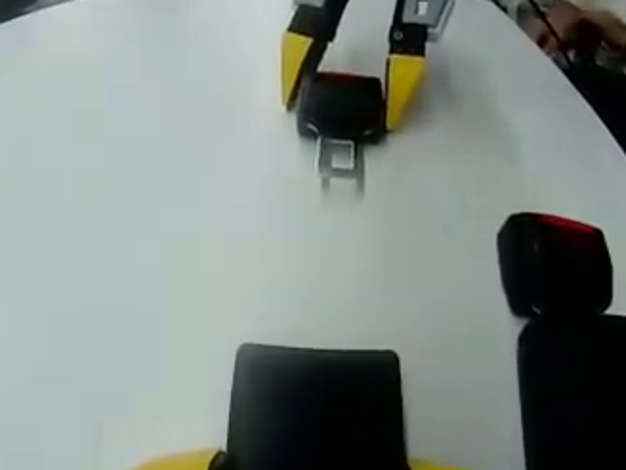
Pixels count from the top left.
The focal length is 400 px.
What's the distance to the spot at pixel column 514, row 253 from the camera position? 15.8 cm
How distant is the spot at pixel column 266, row 239 from the spot at pixel column 403, row 228? 6.5 cm
Please give distance of the spot at pixel column 58, row 98 from the spot at pixel column 514, row 253. 35.6 cm
What's the camera depth reading for the spot at pixel column 142, row 369? 13.9 cm
the camera and the spot at pixel column 256, row 20 more than 21 cm apart? yes
